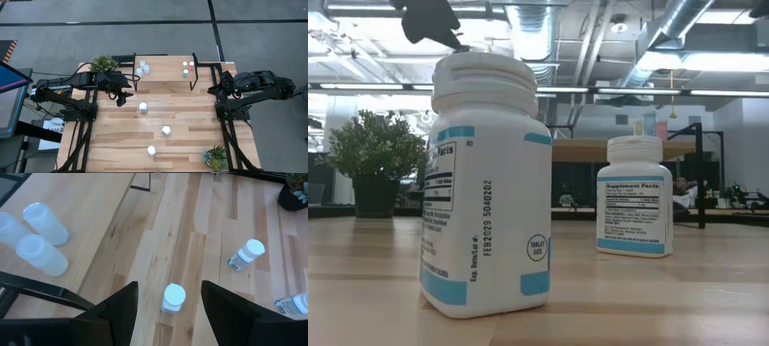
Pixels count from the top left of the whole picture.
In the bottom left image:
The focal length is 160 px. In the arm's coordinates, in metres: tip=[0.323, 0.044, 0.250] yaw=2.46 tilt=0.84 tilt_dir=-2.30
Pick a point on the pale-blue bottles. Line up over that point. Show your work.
Pale-blue bottles: at (40, 238)
Spot straight below the gripper: (154, 326)
Error right in the picture ≈ -0.144 m
Error up in the picture ≈ 0.076 m
Picture right, in the arm's axes = (cos(yaw), sin(yaw)) = (cos(2.46), sin(2.46)) = (-0.777, 0.630)
Picture up, in the arm's axes = (-sin(yaw), cos(yaw)) = (-0.630, -0.777)
Move = error right * picture right + error up * picture up = -0.144 * (-0.777, 0.630) + 0.076 * (-0.630, -0.777) = (0.064, -0.150) m
Goal = tip + move = (0.323, 0.044) + (0.064, -0.150) = (0.387, -0.106) m
Distance to move = sqrt(0.064^2 + (-0.150)^2) = 0.163 m
Lined up before moving (within 0.02 m)? 0.163 >= 0.02, so no
